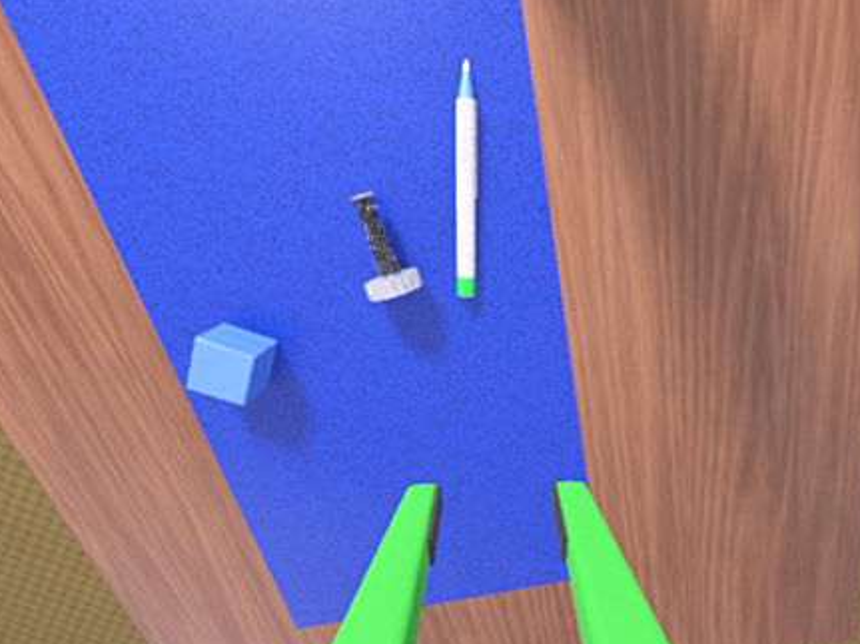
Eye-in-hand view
Question: is it lined up with the bolt within 5 cm or not
[A] No
[B] Yes
Answer: [A]

Question: Estimate the straight-line distance from the gripper tips to the marker.
[A] 43.5 cm
[B] 24.7 cm
Answer: [B]

Question: How big is the gap between the gripper tips and the cube?
[A] 81.3 cm
[B] 47.2 cm
[C] 27.4 cm
Answer: [C]

